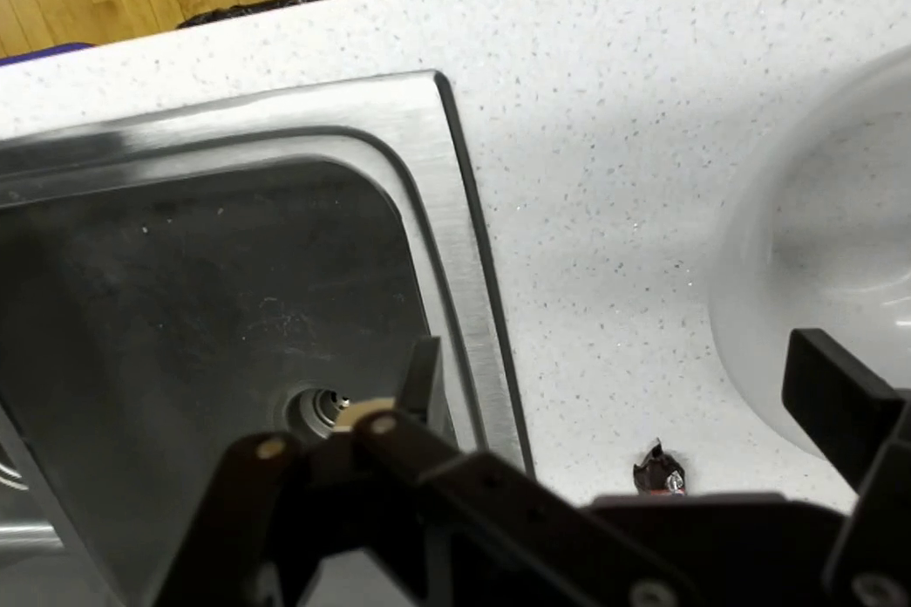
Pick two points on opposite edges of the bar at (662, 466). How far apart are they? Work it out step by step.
Real span ~ 3.2 cm
Edges: (633, 466), (682, 466)
Span in the image = 682 - 633 = 49 px
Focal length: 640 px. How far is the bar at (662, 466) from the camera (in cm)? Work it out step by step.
Distance = focal length * real span / span in the image = 640 * 3.2 / 49 = 41.8 cm
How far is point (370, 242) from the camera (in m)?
0.429
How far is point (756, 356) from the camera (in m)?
0.374
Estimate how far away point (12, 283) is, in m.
0.469
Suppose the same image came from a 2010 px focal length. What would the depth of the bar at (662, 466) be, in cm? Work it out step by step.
Distance = focal length * real span / span in the image = 2010 * 3.2 / 49 = 131.3 cm
